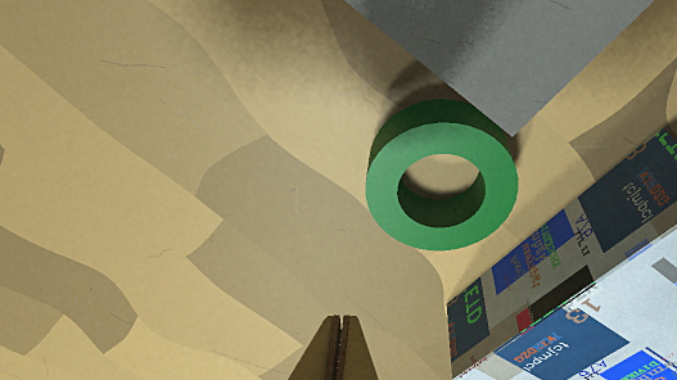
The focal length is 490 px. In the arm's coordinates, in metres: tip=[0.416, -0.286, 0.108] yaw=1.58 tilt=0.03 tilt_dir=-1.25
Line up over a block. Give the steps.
Block: pixel (484, 4)
Where the gripper would land: (366, 154)
Gap right in the image ≈ 0.033 m
Gap up in the image ≈ 0.067 m
Image right, in the arm's axes = (cos(yaw), sin(yaw)) = (cos(1.58), sin(1.58)) = (-0.009, 1.000)
Image up, in the arm's axes = (-sin(yaw), cos(yaw)) = (-1.000, -0.009)
Move = gap right * image right + gap up * image up = 0.033 * (-0.009, 1.000) + 0.067 * (-1.000, -0.009) = (-0.067, 0.032) m
New position = tip + move = (0.416, -0.286) + (-0.067, 0.032) = (0.349, -0.254) m
Distance to move = sqrt((-0.067)^2 + 0.032^2) = 0.074 m
Lined up already (within 0.02 m)? 0.074 >= 0.02, so no
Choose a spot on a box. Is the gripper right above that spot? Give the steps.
Box: pixel (637, 311)
Where the gripper would land: (366, 154)
Gap right in the image ≈ 0.100 m
Gap up in the image ≈ -0.038 m
Image right, in the arm's axes = (cos(yaw), sin(yaw)) = (cos(1.58), sin(1.58)) = (-0.009, 1.000)
Image up, in the arm's axes = (-sin(yaw), cos(yaw)) = (-1.000, -0.009)
Move = gap right * image right + gap up * image up = 0.100 * (-0.009, 1.000) + (-0.038) * (-1.000, -0.009) = (0.037, 0.100) m
New position = tip + move = (0.416, -0.286) + (0.037, 0.100) = (0.453, -0.186) m
Distance to move = sqrt(0.037^2 + 0.100^2) = 0.107 m
Lined up (within 0.02 m)? 0.107 >= 0.02, so no
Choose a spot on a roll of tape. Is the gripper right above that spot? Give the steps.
Roll of tape: pixel (459, 211)
Where the gripper would land: (366, 154)
Gap right in the image ≈ 0.037 m
Gap up in the image ≈ -0.018 m
Image right, in the arm's axes = (cos(yaw), sin(yaw)) = (cos(1.58), sin(1.58)) = (-0.009, 1.000)
Image up, in the arm's axes = (-sin(yaw), cos(yaw)) = (-1.000, -0.009)
Move = gap right * image right + gap up * image up = 0.037 * (-0.009, 1.000) + (-0.018) * (-1.000, -0.009) = (0.018, 0.037) m
New position = tip + move = (0.416, -0.286) + (0.018, 0.037) = (0.434, -0.249) m
Distance to move = sqrt(0.018^2 + 0.037^2) = 0.041 m
Lined up (within 0.02 m)? 0.041 >= 0.02, so no
